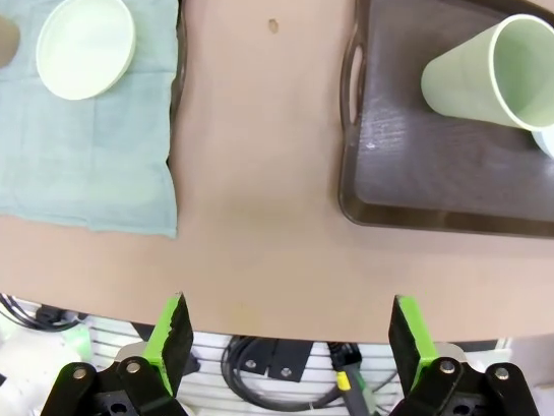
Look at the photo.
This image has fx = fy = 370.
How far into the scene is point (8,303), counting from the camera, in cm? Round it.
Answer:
55 cm
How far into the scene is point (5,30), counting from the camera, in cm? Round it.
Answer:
31 cm
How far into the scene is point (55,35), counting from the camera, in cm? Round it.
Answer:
30 cm
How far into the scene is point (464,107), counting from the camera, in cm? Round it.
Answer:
28 cm
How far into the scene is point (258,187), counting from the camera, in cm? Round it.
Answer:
39 cm
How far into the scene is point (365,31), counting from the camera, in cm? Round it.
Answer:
35 cm
